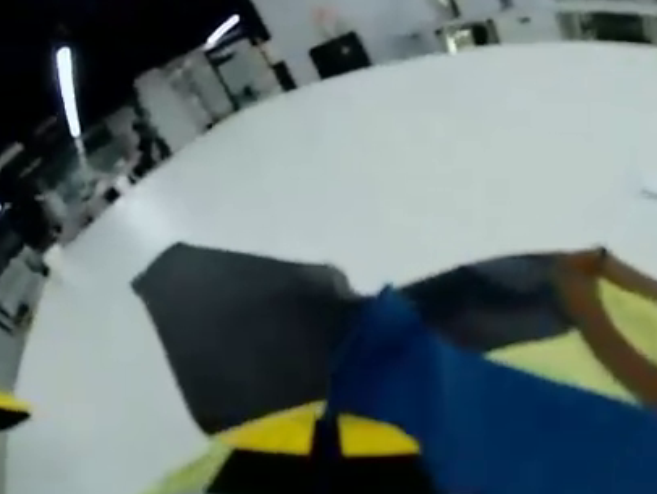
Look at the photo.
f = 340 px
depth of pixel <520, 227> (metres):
0.195
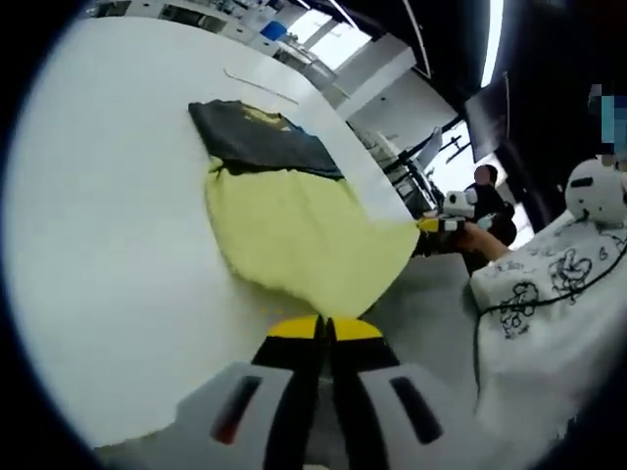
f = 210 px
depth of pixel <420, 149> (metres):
1.034
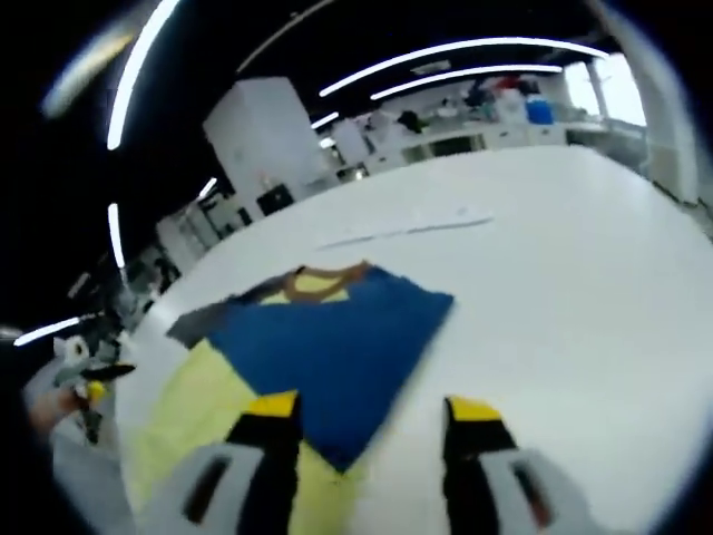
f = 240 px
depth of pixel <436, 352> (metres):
0.154
